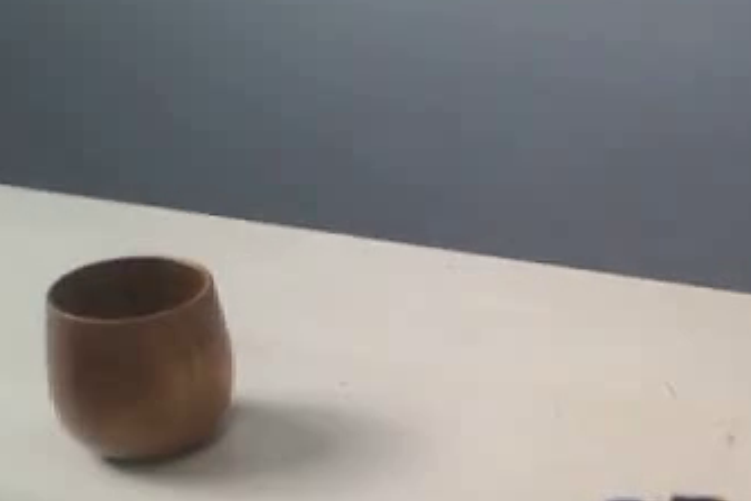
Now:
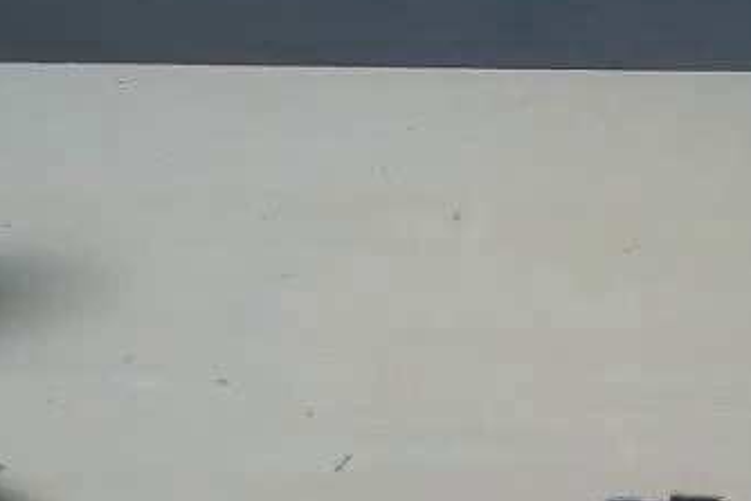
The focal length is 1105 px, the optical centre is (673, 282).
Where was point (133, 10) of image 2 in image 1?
[471, 203]
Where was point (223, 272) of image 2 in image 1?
[522, 458]
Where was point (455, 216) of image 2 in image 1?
[732, 438]
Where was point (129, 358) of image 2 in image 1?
out of view
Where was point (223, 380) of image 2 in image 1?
out of view
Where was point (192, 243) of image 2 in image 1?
[498, 426]
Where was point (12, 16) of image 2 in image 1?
[372, 196]
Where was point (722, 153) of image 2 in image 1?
out of view
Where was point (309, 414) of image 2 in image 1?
out of view
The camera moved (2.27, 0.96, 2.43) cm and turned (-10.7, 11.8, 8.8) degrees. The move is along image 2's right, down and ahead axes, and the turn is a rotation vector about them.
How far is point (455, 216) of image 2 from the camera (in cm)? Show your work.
In image 1: (732, 438)
Lens distortion: small
With the camera's turn undone = (732, 438) rotated by (10.7, -11.8, -8.8) degrees = (511, 238)
Shift in x = 511 - 455 = 56 px
Pixels from centre = 511 - 673 = -162 px
Depth = (focal length * move right - pixels from centre * move ahead) / shift = (1105 * 2.27 - (-162) * 2.43) / 56 = (2508.35 - (-393.66)) / 56 = 2902.01 / 56 = 51.8 cm
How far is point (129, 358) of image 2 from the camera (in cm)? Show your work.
In image 1: out of view, so can't triangulate
Depth: about 43.1 cm
